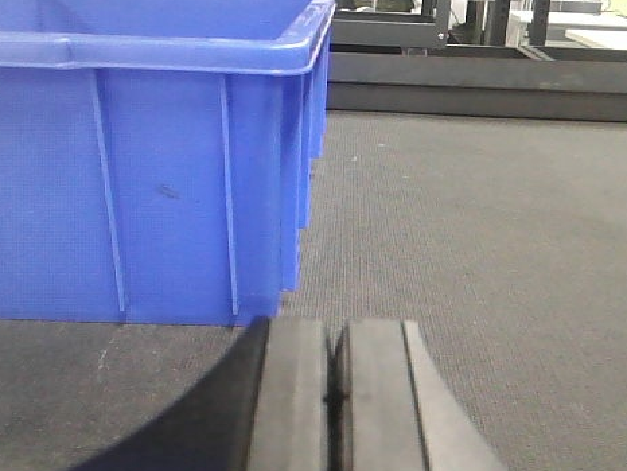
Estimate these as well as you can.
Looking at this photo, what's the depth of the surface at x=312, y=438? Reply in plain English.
The surface at x=312, y=438 appears at a camera distance of 87 millimetres.
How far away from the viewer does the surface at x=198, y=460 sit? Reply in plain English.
In camera coordinates, the surface at x=198, y=460 has a depth of 78 millimetres.
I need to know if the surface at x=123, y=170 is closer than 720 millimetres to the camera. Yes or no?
Yes.
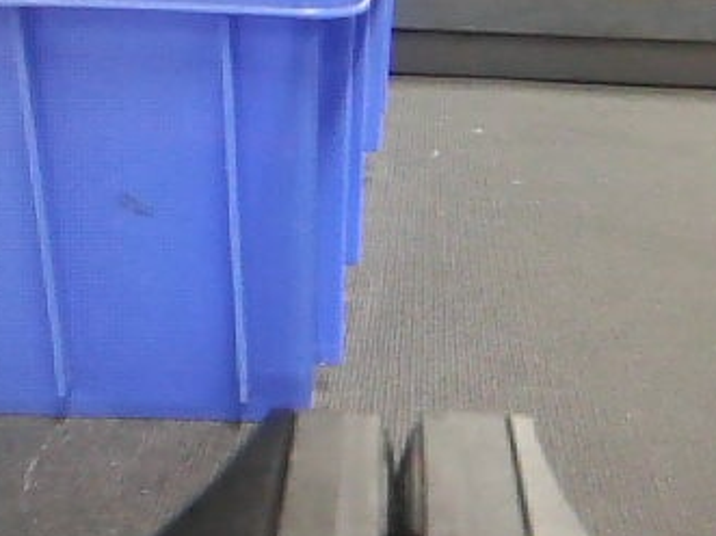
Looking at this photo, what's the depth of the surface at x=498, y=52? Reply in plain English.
The surface at x=498, y=52 appears at a camera distance of 968 millimetres.
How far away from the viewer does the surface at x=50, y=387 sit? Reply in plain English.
In camera coordinates, the surface at x=50, y=387 has a depth of 398 millimetres.
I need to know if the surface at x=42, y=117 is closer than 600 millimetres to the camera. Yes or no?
Yes.
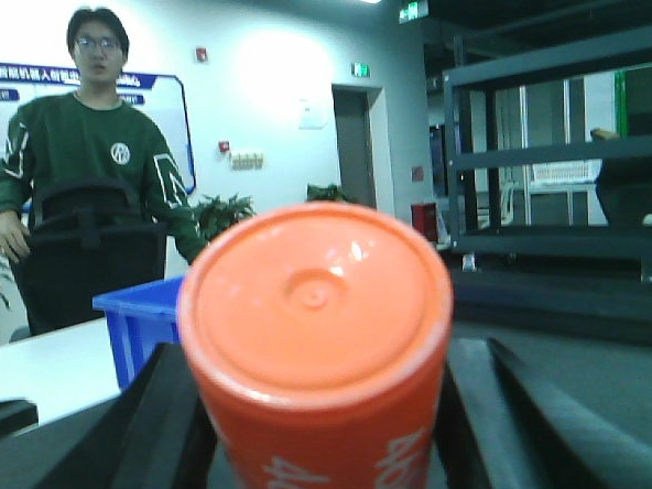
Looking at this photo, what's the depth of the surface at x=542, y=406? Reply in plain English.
The surface at x=542, y=406 appears at a camera distance of 83 millimetres.
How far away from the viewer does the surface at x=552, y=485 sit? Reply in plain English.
In camera coordinates, the surface at x=552, y=485 has a depth of 77 millimetres.
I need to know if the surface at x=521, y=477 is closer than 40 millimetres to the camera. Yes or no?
No.
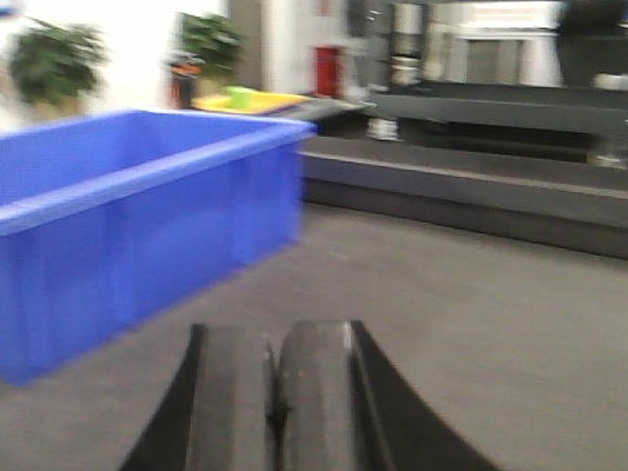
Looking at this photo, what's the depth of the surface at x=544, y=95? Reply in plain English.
The surface at x=544, y=95 appears at a camera distance of 1647 millimetres.
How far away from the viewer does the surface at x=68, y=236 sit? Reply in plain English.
In camera coordinates, the surface at x=68, y=236 has a depth of 602 millimetres.
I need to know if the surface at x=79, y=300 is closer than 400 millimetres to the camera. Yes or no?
No.
